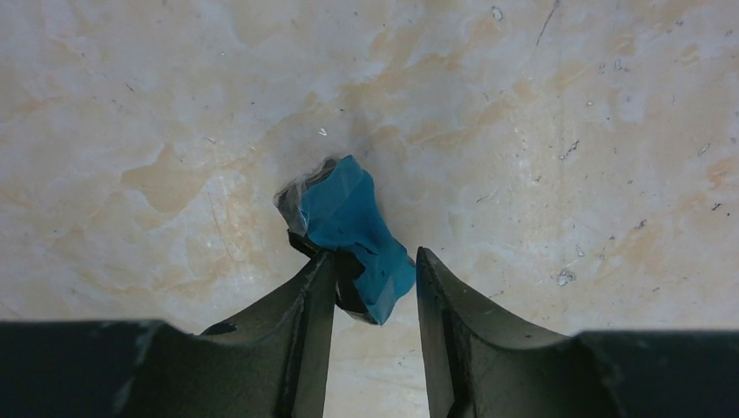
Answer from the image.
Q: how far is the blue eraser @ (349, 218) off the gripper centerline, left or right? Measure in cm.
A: Best guess: 0.9cm left.
